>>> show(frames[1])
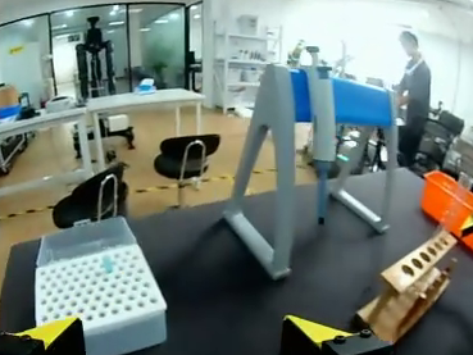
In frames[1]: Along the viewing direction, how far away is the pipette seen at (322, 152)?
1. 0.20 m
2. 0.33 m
2
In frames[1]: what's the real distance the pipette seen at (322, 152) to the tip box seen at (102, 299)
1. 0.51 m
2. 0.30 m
2
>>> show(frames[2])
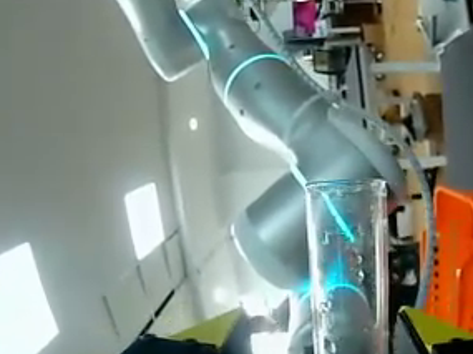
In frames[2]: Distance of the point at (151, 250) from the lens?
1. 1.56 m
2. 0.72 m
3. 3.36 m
3
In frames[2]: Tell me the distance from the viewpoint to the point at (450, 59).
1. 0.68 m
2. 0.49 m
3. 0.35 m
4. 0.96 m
2
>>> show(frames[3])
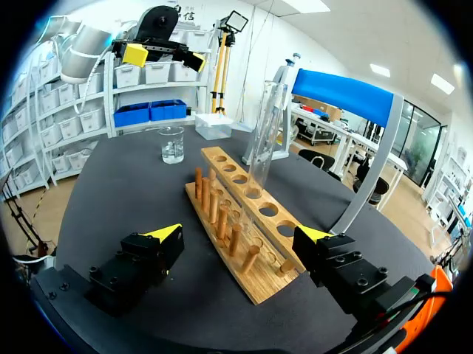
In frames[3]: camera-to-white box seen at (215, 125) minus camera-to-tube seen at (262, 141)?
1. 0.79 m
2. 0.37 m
2
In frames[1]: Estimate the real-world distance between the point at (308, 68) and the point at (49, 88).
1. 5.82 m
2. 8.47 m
1
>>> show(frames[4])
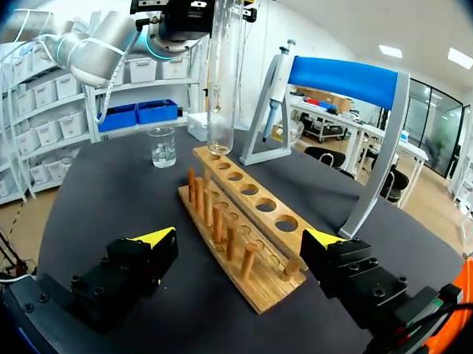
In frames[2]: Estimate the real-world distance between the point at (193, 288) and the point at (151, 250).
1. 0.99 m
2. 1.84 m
1
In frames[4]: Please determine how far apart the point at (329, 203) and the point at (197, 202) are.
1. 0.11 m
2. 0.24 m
2
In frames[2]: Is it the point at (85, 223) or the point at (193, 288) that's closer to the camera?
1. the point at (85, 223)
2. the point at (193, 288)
1
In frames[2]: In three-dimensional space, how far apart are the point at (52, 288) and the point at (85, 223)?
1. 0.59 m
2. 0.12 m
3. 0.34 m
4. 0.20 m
1
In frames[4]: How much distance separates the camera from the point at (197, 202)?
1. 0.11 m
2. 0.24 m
2
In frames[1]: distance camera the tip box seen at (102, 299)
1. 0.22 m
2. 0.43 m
1
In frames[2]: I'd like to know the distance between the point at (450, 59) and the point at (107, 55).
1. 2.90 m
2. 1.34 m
1
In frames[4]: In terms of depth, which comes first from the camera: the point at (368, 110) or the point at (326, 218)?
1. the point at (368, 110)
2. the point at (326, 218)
2
